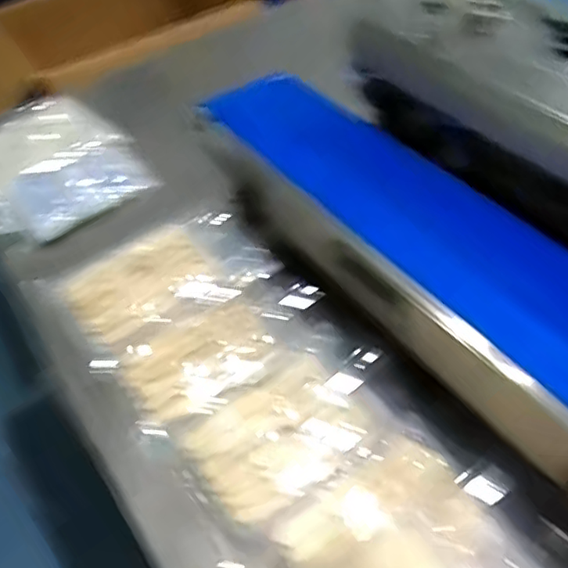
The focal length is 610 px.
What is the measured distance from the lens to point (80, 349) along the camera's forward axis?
2.299ft

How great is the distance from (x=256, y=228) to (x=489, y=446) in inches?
16.44

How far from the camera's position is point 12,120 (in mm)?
1083

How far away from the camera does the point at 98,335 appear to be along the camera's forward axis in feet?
2.25

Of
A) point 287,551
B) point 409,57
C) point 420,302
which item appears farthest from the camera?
point 409,57

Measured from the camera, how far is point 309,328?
2.250 feet

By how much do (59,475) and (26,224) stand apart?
1299 millimetres

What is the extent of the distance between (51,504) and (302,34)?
1584 mm

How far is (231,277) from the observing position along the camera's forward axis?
73.2 centimetres

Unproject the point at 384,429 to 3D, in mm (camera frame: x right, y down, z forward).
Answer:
(101, 146, 608)

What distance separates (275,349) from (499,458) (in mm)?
252

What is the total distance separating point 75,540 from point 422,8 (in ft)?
6.04

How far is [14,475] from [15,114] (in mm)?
1331

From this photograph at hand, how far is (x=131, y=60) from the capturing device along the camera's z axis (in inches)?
52.22

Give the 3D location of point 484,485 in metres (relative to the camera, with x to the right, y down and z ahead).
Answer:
(0.179, 0.180, 0.540)

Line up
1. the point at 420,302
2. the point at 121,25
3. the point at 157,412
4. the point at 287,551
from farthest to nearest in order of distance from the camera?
the point at 121,25, the point at 157,412, the point at 420,302, the point at 287,551

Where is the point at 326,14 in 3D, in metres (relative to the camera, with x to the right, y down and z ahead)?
(0.101, -0.640, 1.437)

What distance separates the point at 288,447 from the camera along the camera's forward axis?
0.59m

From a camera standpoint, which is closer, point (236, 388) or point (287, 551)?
point (287, 551)

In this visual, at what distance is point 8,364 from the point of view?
1.99 meters

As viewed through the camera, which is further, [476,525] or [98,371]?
[98,371]

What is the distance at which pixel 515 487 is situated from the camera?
1.760ft
